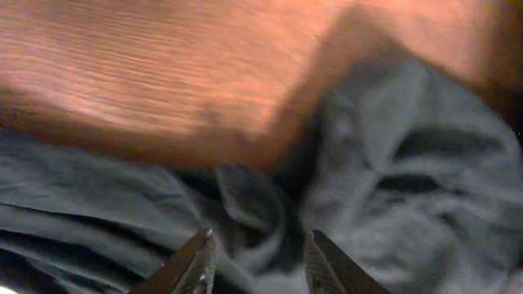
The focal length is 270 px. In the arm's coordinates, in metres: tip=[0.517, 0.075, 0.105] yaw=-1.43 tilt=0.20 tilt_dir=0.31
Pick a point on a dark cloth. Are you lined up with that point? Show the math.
Dark cloth: at (396, 178)
Spot straight below the gripper: (265, 158)
Gap right in the picture ≈ 0.096 m
Gap up in the picture ≈ -0.011 m
Picture right, in the arm's axes = (cos(yaw), sin(yaw)) = (cos(-1.43), sin(-1.43)) = (0.140, -0.990)
Picture up, in the arm's axes = (-sin(yaw), cos(yaw)) = (0.990, 0.140)
Move = gap right * picture right + gap up * picture up = 0.096 * (0.140, -0.990) + (-0.011) * (0.990, 0.140) = (0.003, -0.097) m
Target = tip + move = (0.517, 0.075) + (0.003, -0.097) = (0.520, -0.022) m
Length of the move = sqrt(0.003^2 + (-0.097)^2) = 0.097 m
Lined up (within 0.02 m)? 0.097 >= 0.02, so no
